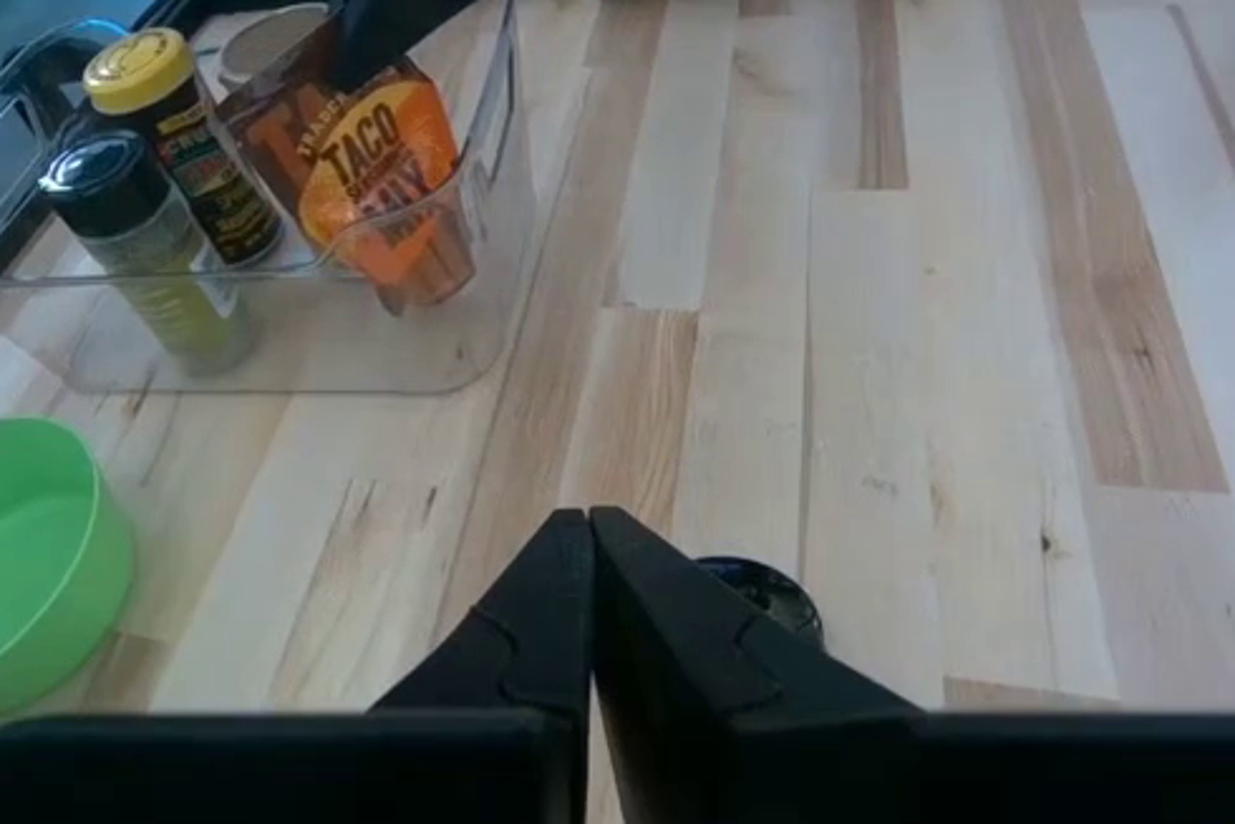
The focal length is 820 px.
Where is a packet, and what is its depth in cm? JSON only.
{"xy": [351, 149], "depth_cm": 29.4}
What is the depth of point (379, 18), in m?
0.28
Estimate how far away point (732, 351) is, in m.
0.34
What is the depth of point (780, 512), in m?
0.29
